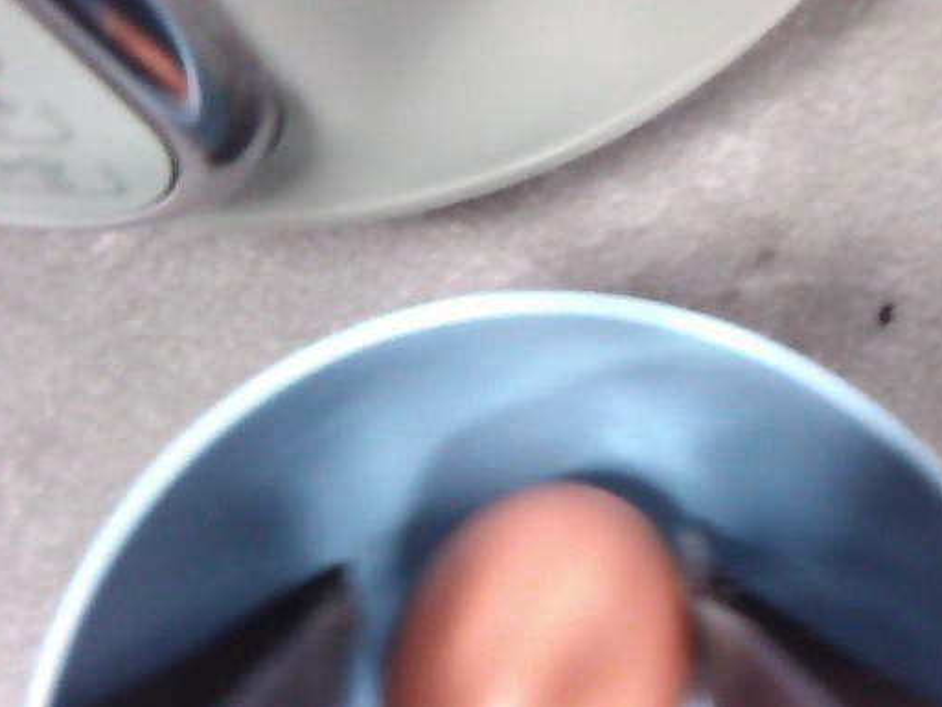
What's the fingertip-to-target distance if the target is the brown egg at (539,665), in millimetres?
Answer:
20
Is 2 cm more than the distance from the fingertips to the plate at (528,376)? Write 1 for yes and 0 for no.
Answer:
0
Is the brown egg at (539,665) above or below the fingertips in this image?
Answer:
below
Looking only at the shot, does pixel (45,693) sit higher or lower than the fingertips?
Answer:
lower
